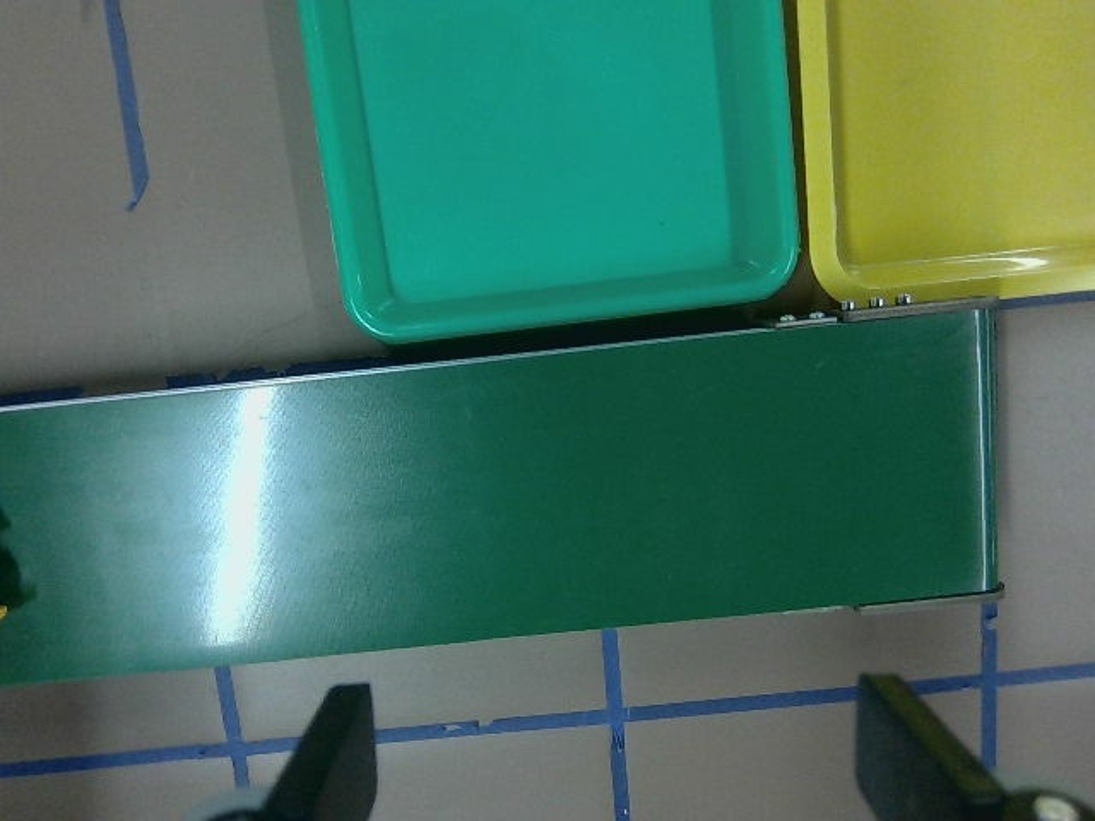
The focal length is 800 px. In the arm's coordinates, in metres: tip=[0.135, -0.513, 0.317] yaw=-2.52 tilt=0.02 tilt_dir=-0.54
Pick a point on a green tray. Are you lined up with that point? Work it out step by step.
Green tray: pixel (560, 161)
Where the gripper would land: (578, 475)
Gap right in the image ≈ -0.006 m
Gap up in the image ≈ 0.170 m
Image right, in the arm's axes = (cos(yaw), sin(yaw)) = (cos(-2.52), sin(-2.52)) = (-0.813, -0.582)
Image up, in the arm's axes = (-sin(yaw), cos(yaw)) = (0.582, -0.813)
Move = gap right × image right + gap up × image up = -0.006 × (-0.813, -0.582) + 0.170 × (0.582, -0.813) = (0.104, -0.135) m
Goal = tip + move = (0.135, -0.513) + (0.104, -0.135) = (0.239, -0.648) m
Length of the move = √(0.104² + (-0.135)²) = 0.170 m
Lined up (within 0.02 m)? 0.170 ≥ 0.02, so no
